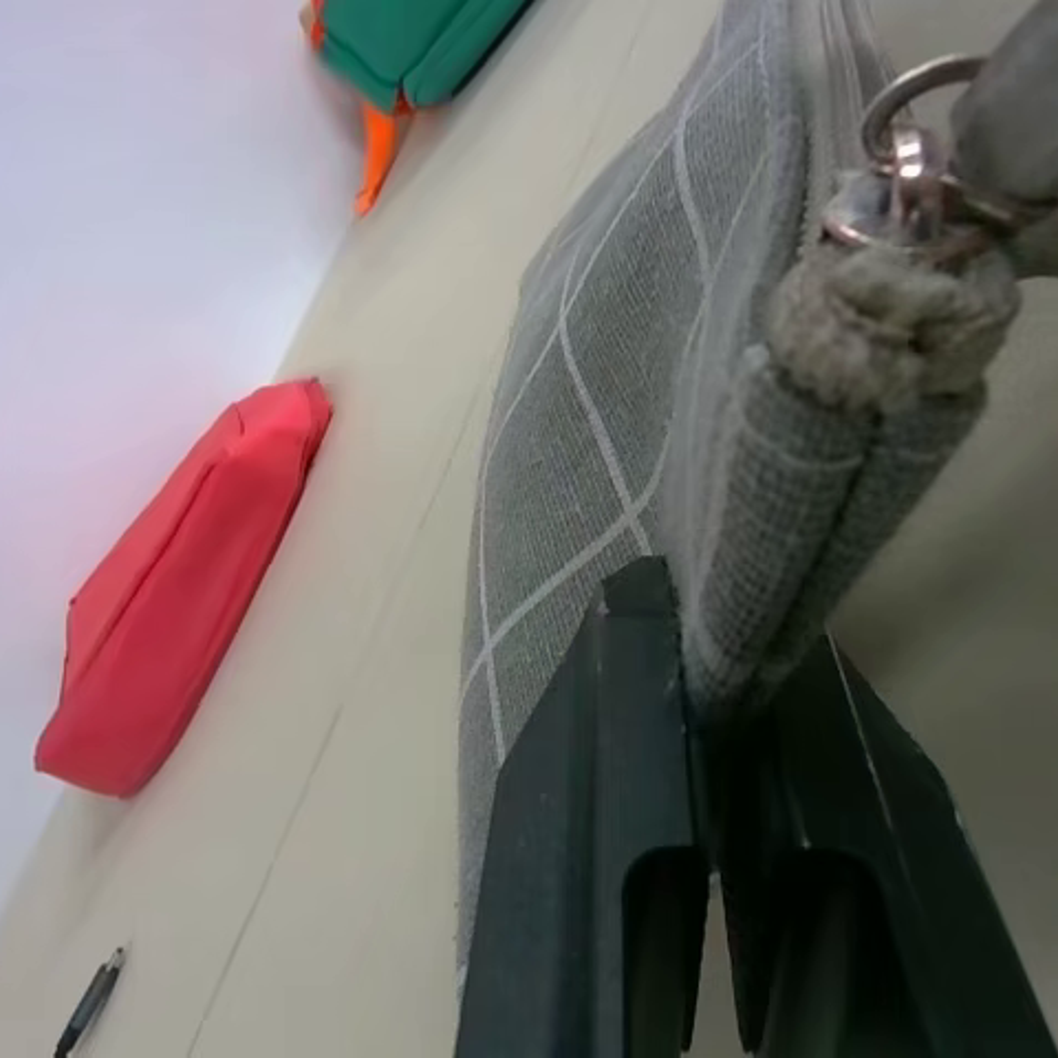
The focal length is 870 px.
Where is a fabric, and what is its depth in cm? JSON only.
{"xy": [159, 607], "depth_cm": 38.9}
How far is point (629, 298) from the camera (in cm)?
12.8
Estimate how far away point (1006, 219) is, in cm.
5.7
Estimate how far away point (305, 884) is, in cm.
25.2
